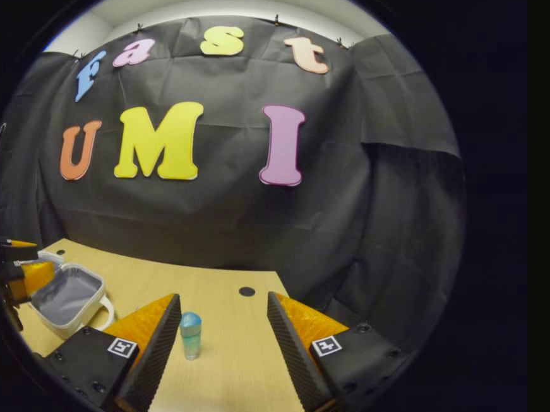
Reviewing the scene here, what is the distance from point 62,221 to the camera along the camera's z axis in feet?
1.806

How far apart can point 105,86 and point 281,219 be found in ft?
3.588

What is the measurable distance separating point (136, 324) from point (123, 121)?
2.748ft

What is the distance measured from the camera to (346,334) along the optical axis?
7.2 centimetres

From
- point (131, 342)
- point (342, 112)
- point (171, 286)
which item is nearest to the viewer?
point (131, 342)

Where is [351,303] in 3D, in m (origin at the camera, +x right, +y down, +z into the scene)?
(0.416, 0.528, 0.841)

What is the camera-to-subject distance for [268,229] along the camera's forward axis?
2.379ft

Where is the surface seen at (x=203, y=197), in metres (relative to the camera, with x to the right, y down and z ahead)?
(-0.237, -0.035, 0.638)

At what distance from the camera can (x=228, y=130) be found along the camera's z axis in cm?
63.5

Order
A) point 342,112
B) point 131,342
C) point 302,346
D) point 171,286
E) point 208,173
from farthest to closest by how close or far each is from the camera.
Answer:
point 342,112 > point 208,173 > point 171,286 > point 302,346 > point 131,342

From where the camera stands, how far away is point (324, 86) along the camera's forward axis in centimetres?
72.2

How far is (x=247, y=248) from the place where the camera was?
0.720 meters

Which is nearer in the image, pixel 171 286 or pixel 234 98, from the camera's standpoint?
pixel 171 286

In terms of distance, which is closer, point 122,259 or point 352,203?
point 122,259

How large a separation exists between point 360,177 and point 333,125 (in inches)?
10.79

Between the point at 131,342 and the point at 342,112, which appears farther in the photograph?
the point at 342,112

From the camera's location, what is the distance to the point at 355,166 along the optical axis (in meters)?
0.813

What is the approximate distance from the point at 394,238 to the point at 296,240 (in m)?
0.432

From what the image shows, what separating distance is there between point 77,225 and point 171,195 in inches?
21.22

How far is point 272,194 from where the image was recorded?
0.708m

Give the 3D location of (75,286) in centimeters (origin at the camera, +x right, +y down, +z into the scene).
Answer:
(-57.3, 28.0, 31.9)

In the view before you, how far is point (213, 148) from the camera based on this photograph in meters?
0.631

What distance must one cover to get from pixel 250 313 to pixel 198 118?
741mm
